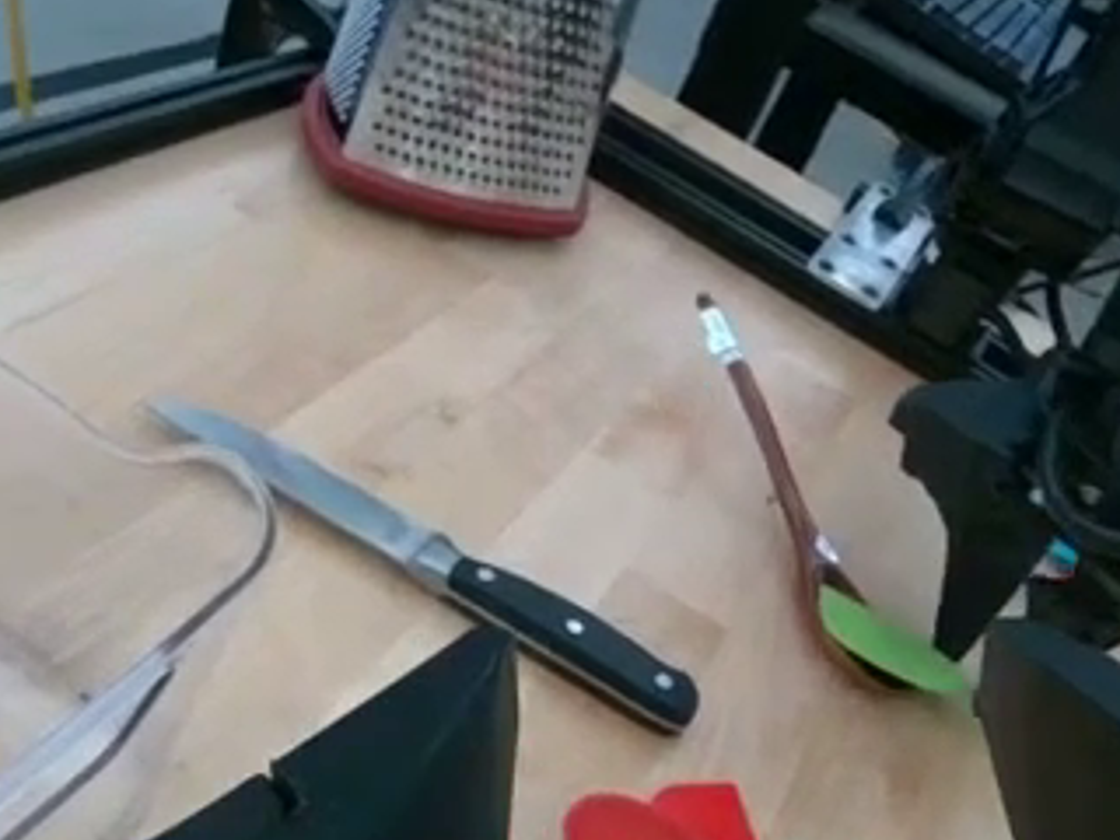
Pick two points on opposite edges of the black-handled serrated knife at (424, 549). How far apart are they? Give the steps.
Real size ≈ 21.5 cm
Opposite edges: (185, 403), (692, 714)
Apparent size = √((692 - 185)² + (714 - 403)²) = 595 px
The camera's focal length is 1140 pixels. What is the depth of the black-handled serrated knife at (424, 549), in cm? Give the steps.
Depth = focal length × real size / apparent size = 1140 × 21.5 / 595 = 41.2 cm
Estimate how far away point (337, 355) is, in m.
0.477
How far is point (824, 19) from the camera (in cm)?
94.7
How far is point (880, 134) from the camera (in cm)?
101.4
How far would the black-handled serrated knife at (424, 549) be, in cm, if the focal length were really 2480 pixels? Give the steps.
Depth = focal length × real size / apparent size = 2480 × 21.5 / 595 = 89.6 cm
